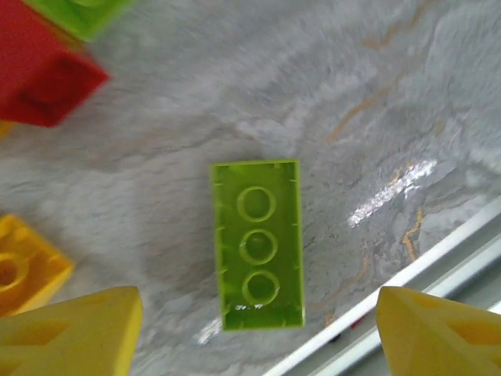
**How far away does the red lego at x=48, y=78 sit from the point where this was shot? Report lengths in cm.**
9.5 cm.

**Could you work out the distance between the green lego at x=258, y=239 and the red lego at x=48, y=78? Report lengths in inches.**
3.4 in.

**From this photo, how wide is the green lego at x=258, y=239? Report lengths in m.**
0.031 m.

